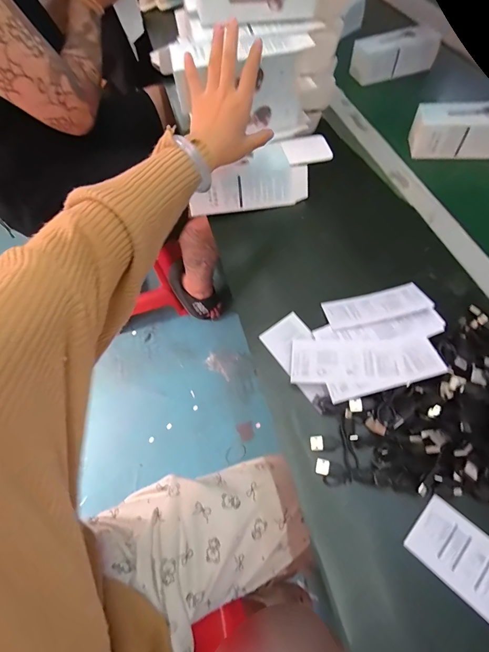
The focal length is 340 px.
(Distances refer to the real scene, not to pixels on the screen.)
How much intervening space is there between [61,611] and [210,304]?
1089 mm

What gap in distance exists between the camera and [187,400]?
1.172 metres

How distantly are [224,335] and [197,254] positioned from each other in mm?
381

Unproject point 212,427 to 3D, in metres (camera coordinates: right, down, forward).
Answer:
(-0.107, 0.336, 1.125)

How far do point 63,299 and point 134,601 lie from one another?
358 millimetres

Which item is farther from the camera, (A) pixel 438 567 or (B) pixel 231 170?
(B) pixel 231 170

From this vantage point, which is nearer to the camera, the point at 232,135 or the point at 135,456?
the point at 232,135

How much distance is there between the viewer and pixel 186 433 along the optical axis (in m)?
1.120

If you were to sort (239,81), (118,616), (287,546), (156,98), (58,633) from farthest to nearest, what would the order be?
1. (156,98)
2. (287,546)
3. (239,81)
4. (118,616)
5. (58,633)

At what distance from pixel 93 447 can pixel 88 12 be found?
1.113 metres

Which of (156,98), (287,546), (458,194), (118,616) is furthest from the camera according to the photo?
(156,98)

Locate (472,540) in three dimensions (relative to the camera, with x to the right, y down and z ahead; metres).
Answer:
(0.204, 0.191, 0.303)

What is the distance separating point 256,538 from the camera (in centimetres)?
45.7

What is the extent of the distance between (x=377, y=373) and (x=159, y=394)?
943 millimetres

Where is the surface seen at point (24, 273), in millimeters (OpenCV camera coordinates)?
(-172, -41, 265)

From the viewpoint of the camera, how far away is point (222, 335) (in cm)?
126.1

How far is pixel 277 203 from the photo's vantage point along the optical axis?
1.784 ft

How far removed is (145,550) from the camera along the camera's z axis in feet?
1.396

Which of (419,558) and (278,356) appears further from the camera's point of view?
(278,356)

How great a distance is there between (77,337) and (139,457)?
0.909m

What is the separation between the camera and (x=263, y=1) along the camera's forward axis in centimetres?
45.7

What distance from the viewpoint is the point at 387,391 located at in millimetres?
352

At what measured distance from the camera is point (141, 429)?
1.123 m
